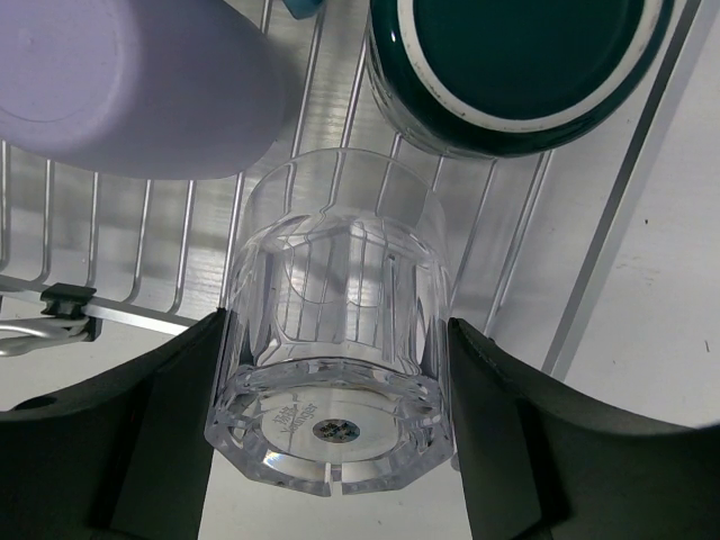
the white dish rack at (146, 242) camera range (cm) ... 27
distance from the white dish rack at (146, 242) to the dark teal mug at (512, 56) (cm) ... 24
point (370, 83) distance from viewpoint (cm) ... 24
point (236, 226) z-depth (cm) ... 27
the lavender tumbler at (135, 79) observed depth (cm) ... 11
